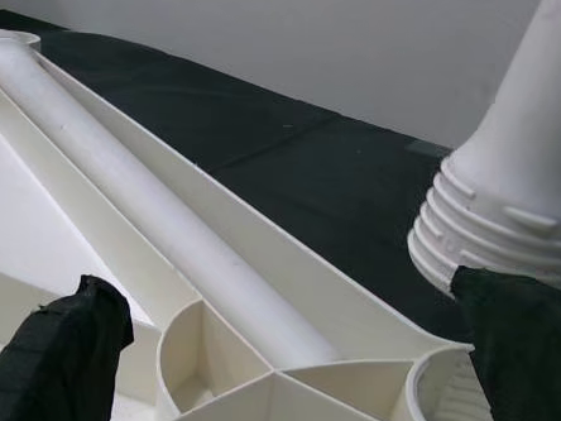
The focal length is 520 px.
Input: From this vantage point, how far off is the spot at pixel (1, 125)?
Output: 32.7 centimeters.
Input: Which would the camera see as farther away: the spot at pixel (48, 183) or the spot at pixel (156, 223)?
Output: The spot at pixel (48, 183).
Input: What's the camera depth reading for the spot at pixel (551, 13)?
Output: 17.6 centimeters.
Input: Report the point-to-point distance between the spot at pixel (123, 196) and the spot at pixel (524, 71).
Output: 17.9 centimeters.
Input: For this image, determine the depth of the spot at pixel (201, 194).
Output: 25.3 centimeters.
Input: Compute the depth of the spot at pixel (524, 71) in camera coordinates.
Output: 18.3 centimeters.
